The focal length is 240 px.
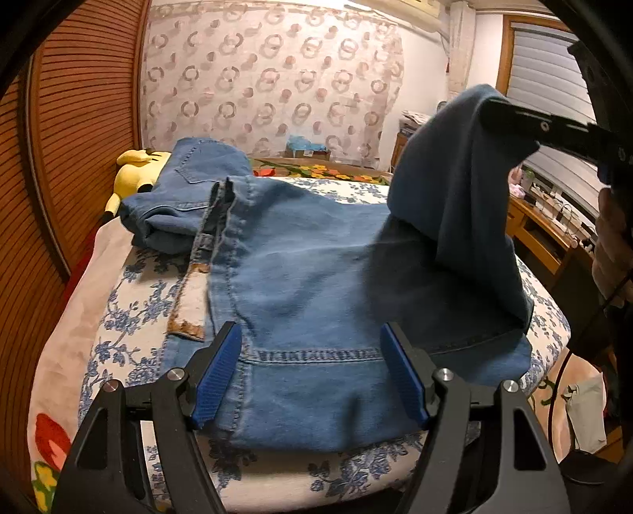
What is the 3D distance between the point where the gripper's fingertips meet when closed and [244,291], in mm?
61

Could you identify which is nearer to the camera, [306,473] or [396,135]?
[306,473]

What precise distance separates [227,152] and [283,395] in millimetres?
353

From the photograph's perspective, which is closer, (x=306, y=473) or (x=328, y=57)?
(x=306, y=473)

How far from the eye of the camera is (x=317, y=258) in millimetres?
210

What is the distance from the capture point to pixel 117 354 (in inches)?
5.37

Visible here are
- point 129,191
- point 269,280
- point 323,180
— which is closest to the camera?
point 269,280

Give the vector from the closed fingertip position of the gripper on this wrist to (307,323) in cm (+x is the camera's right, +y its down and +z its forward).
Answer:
(-0.2, 0.4, 3.2)

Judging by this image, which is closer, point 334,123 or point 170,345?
point 170,345

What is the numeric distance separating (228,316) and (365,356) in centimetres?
9.0

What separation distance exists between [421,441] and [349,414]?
6.8 centimetres

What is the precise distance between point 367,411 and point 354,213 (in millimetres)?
210

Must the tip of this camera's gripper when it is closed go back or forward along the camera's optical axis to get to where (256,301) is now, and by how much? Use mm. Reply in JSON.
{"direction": "forward", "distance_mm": 35}

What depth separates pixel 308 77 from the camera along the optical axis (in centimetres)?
146.6

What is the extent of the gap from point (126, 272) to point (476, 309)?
1.118ft

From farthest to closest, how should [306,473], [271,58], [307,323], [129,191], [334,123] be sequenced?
[334,123] > [271,58] > [129,191] > [307,323] > [306,473]

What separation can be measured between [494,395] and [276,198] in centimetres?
20.9

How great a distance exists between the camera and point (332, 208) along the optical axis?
0.862ft

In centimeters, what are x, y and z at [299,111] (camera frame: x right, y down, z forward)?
(-8.6, -119.8, 163.8)

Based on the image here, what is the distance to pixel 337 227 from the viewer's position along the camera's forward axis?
0.25 meters

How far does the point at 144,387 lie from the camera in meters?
0.07

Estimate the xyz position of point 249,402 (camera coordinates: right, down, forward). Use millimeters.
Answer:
(-30, 68, 106)

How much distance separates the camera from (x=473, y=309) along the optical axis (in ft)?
0.61

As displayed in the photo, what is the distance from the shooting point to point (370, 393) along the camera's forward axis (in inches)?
5.02

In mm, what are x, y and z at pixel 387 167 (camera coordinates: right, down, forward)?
(708, -914, 2066)

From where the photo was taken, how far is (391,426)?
4.64 inches

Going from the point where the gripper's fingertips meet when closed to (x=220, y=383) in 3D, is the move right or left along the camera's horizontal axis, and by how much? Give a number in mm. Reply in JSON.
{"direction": "left", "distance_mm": 36}
